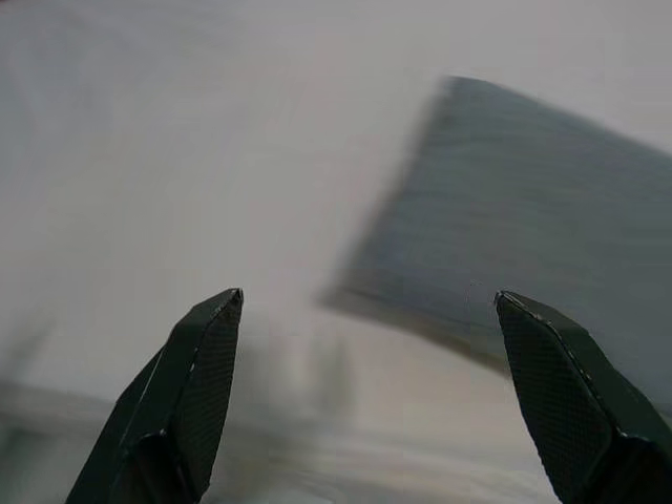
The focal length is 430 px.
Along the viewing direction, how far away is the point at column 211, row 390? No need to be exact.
8 centimetres.
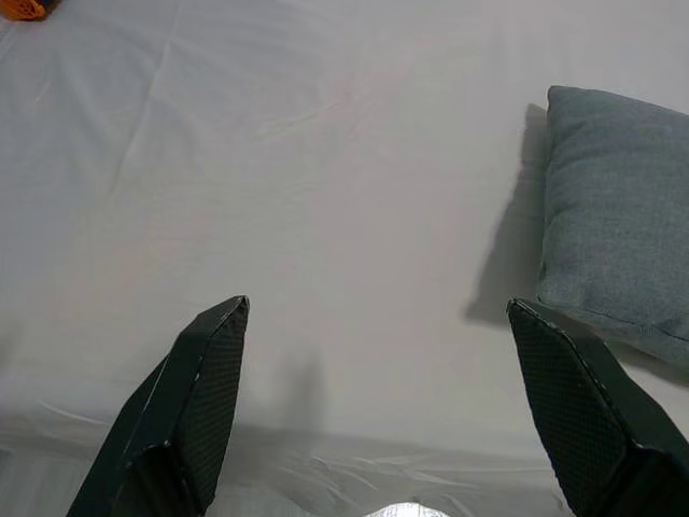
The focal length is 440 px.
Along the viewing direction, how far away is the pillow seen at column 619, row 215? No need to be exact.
30 centimetres.
